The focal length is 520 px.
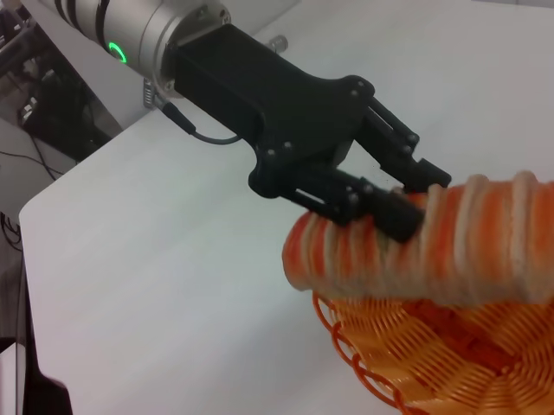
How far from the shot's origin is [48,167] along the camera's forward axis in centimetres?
168.8

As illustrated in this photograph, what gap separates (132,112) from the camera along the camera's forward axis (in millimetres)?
846

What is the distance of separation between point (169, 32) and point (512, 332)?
0.25 m

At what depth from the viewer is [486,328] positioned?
30.2 cm

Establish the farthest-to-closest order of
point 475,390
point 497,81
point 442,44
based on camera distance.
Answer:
point 442,44 > point 497,81 > point 475,390

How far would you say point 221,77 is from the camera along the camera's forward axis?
0.26 m

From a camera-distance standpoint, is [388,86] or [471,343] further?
[388,86]

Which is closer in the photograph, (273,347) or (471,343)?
(471,343)

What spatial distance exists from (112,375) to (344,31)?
51.7 centimetres

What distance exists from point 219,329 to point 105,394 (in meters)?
0.11

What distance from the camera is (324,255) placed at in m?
0.25

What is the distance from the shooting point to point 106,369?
44.7 centimetres

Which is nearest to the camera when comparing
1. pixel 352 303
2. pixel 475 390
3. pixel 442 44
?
pixel 475 390

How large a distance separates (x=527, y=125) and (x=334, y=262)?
25.1cm

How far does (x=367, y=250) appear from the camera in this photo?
0.24 m

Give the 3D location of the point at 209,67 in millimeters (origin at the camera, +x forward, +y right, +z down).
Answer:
(268, -38, -72)

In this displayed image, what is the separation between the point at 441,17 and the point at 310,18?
25.5 cm

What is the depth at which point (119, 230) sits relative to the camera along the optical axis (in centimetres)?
61.6

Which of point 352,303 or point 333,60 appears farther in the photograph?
point 333,60

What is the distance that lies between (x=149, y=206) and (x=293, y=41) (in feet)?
1.10

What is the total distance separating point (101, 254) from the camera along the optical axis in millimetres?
594

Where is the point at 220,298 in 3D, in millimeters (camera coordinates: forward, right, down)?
(442, -53, 76)

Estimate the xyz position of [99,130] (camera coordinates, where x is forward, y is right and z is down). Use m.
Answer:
(1.673, -0.582, -0.250)
